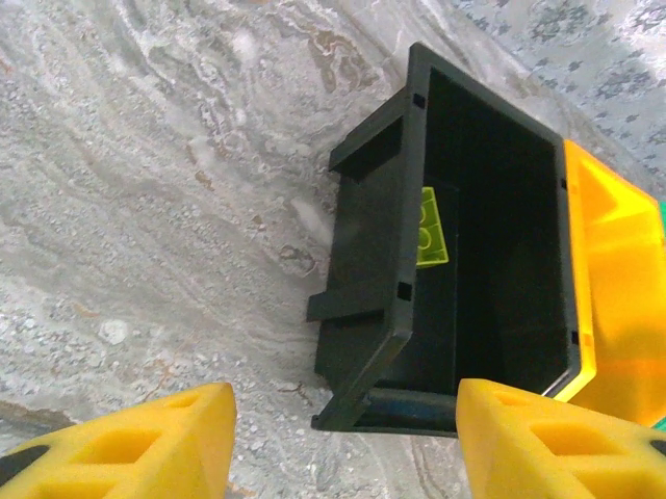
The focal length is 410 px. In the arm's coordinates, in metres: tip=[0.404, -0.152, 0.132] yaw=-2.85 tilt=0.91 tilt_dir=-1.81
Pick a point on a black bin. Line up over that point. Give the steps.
Black bin: pixel (380, 208)
Where the gripper would land: (206, 391)
Gap right in the picture: about 0.059 m
Gap up in the picture: about 0.082 m
Picture right, in the arm's axes = (cos(yaw), sin(yaw)) = (cos(-2.85), sin(-2.85)) = (-0.958, -0.287)
Picture up, in the arm's axes = (-sin(yaw), cos(yaw)) = (0.287, -0.958)
Move = gap right * picture right + gap up * picture up = 0.059 * (-0.958, -0.287) + 0.082 * (0.287, -0.958) = (-0.033, -0.095) m
New position = tip + move = (0.404, -0.152) + (-0.033, -0.095) = (0.371, -0.247) m
Length of the move = sqrt((-0.033)^2 + (-0.095)^2) = 0.101 m
Lined up before the move (within 0.02 m)? 0.101 >= 0.02, so no
